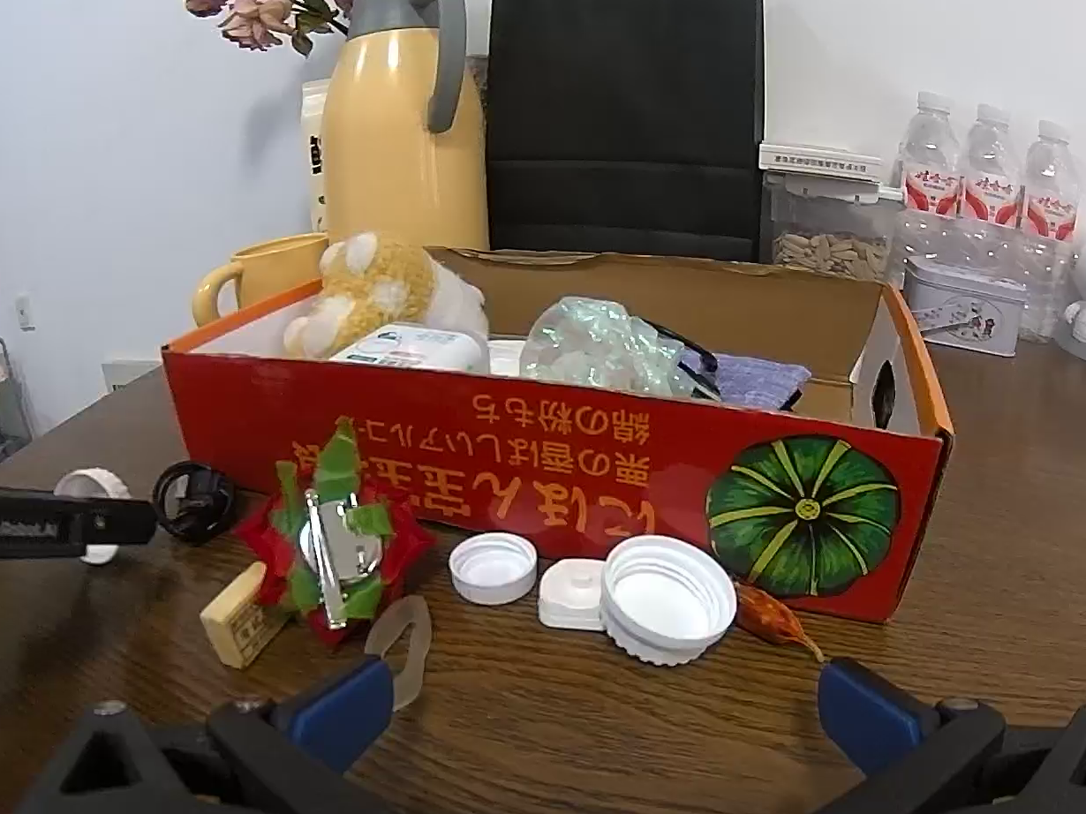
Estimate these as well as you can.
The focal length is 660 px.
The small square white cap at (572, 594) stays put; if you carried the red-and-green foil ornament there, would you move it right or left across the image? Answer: right
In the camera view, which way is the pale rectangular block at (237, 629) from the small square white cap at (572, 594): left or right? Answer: left
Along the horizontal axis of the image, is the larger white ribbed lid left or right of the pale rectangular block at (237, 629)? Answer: right
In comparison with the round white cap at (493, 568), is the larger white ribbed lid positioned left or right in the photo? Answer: right
